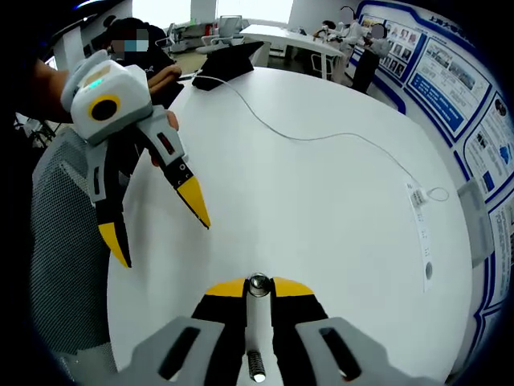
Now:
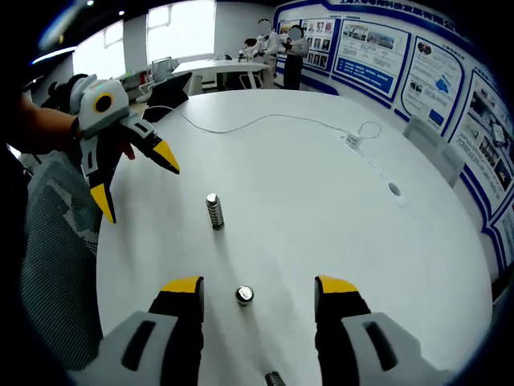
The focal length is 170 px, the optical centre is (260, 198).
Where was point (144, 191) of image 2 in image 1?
[170, 202]
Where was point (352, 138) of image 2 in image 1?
[419, 198]
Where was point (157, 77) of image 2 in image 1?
[223, 32]
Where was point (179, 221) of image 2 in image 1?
[205, 263]
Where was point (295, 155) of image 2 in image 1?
[358, 206]
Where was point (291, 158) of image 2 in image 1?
[354, 208]
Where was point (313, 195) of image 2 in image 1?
[358, 270]
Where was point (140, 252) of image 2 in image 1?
[155, 281]
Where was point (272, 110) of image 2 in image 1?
[347, 121]
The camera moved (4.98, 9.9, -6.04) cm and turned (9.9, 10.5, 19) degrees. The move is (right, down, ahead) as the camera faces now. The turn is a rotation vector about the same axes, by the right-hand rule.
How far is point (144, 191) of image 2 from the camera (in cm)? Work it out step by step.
Same point in image 1: (170, 202)
Lens distortion: too large to triangulate
Estimated depth: about 24.6 cm
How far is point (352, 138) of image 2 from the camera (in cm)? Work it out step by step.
Same point in image 1: (419, 198)
Lens distortion: too large to triangulate
Estimated depth: about 37.2 cm
